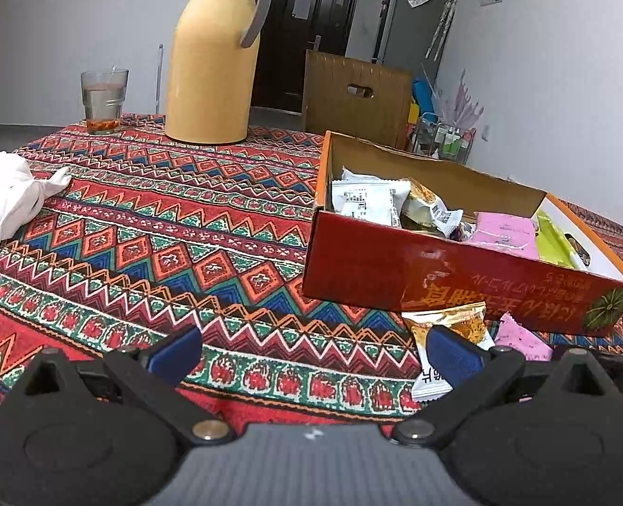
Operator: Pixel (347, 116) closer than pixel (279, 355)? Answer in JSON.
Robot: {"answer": false}
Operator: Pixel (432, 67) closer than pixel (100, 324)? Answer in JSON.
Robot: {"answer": false}
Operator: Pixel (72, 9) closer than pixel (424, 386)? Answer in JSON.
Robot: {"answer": false}
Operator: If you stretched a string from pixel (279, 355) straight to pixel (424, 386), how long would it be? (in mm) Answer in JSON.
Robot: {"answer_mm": 87}
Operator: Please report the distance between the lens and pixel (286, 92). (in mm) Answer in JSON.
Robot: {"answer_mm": 4407}
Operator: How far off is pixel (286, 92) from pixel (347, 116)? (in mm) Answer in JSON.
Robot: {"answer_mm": 3765}
